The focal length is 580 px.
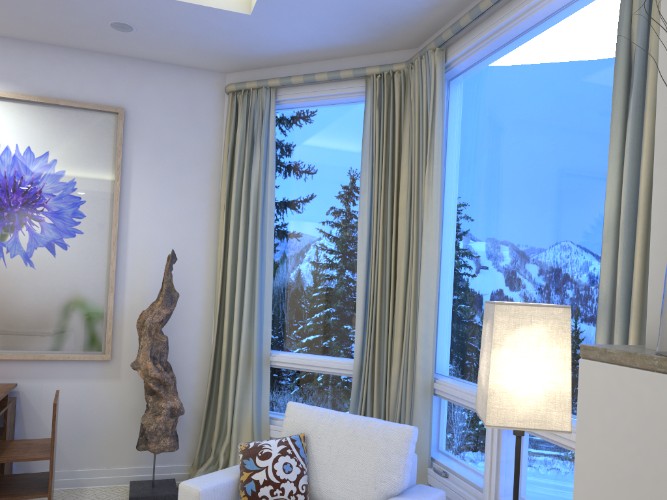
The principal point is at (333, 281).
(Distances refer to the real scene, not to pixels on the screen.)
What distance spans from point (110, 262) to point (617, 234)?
106 inches

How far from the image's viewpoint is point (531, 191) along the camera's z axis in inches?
86.7

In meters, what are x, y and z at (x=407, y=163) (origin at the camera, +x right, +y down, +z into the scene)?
(0.38, -0.60, 2.94)

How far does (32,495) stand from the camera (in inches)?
105

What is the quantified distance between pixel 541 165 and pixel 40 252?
2655 mm

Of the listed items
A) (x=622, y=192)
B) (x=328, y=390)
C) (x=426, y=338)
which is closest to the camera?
(x=622, y=192)

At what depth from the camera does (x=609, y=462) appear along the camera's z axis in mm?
1052

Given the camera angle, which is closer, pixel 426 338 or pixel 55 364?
pixel 426 338

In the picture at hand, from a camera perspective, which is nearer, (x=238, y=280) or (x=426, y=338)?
(x=426, y=338)

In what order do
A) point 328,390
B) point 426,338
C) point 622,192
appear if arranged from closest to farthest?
1. point 622,192
2. point 426,338
3. point 328,390

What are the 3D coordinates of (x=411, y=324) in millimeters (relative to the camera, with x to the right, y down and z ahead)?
(384, 214, 2825)

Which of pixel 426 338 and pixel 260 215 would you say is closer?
pixel 426 338

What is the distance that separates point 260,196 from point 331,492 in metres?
1.74

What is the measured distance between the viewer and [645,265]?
1.48 m

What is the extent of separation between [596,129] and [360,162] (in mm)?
1528

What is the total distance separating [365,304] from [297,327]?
507mm

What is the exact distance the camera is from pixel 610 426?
41.5 inches

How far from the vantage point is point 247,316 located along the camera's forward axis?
334 centimetres

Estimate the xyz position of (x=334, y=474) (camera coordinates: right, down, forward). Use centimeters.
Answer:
(0, 76, 225)

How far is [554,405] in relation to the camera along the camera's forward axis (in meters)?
1.44

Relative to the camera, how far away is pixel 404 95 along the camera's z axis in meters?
2.99

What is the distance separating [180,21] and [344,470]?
2.26 metres

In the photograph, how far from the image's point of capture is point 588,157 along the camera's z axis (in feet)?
6.31
